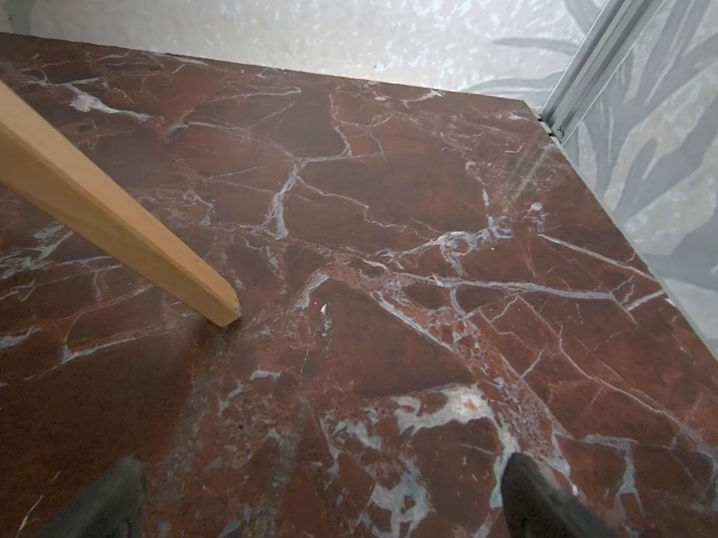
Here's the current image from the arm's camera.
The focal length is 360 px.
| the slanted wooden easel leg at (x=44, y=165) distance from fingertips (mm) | 107 |
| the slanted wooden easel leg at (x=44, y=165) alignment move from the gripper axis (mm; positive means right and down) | [-76, -67] |
